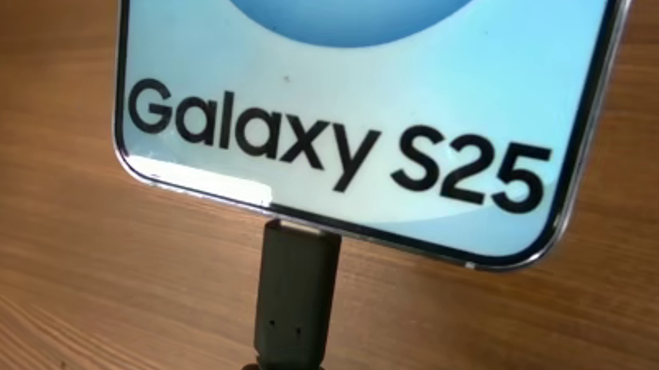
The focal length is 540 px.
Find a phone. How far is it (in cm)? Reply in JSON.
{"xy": [368, 40], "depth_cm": 7.2}
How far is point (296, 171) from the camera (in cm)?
7.9
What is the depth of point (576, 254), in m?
0.288
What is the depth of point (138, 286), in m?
0.417
